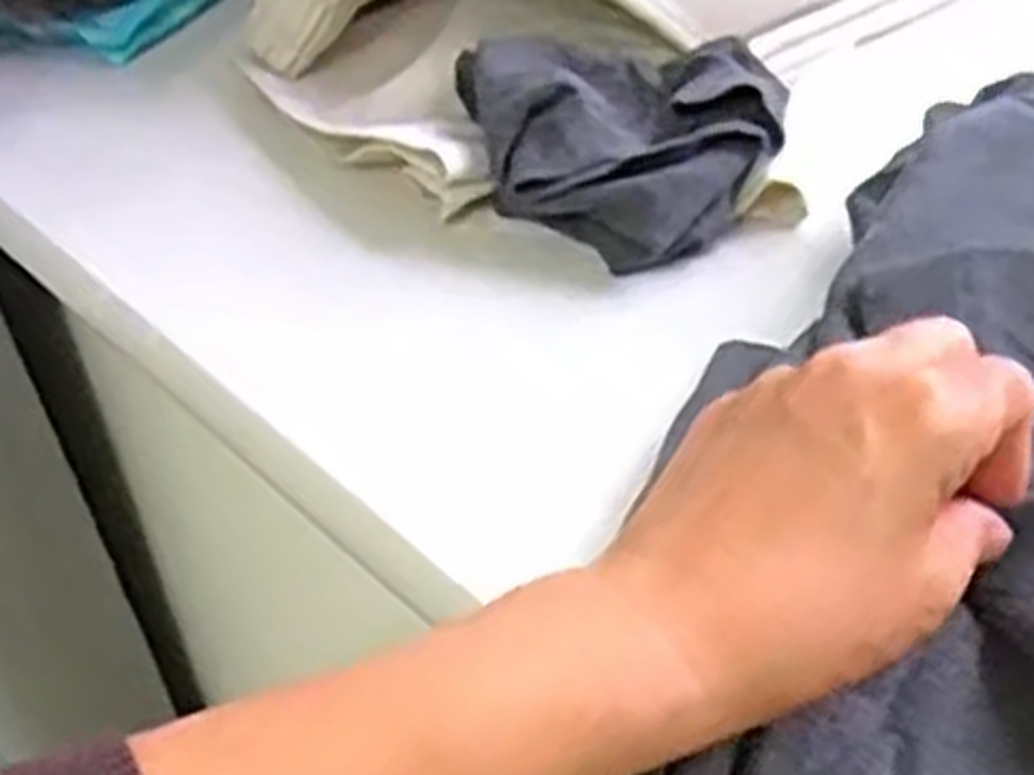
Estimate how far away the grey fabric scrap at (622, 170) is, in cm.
56.2
